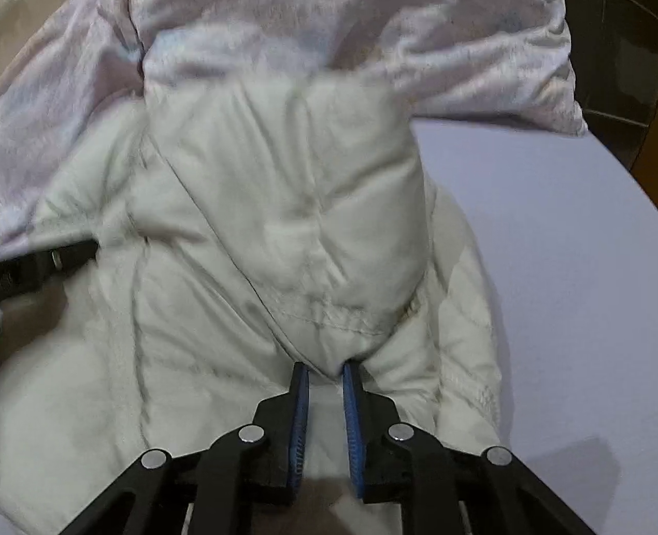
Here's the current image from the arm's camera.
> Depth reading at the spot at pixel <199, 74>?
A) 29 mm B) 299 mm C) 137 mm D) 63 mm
B
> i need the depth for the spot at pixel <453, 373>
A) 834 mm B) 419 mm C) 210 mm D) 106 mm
D
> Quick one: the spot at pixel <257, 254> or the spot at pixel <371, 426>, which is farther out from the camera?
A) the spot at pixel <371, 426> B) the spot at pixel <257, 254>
B
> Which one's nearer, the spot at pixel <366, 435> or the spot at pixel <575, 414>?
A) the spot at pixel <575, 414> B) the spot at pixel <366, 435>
B
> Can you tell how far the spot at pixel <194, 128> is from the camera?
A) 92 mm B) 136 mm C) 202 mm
B
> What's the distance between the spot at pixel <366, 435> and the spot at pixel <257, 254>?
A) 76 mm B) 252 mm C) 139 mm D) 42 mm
A
